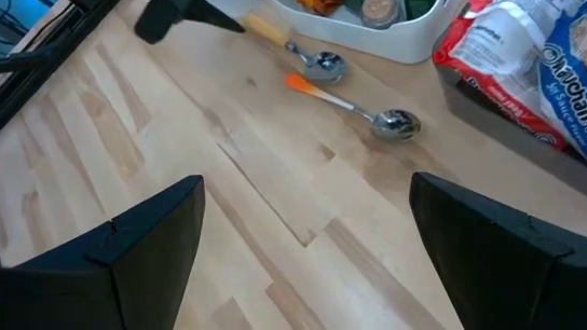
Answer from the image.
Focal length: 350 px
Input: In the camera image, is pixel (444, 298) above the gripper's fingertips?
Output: No.
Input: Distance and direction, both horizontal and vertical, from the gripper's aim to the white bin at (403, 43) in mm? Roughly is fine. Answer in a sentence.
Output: I'd say 102 mm to the right and 20 mm up.
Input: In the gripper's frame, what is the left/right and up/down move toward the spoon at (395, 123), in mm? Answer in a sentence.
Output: The sideways and vertical offset from the gripper's axis to the spoon at (395, 123) is 93 mm to the right and 49 mm down.
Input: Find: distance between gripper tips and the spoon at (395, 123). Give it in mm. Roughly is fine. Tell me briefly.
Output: Roughly 236 mm.
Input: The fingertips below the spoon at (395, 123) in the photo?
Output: Yes.
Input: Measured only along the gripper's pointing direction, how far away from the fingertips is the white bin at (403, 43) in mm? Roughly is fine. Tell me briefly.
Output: Something like 241 mm.
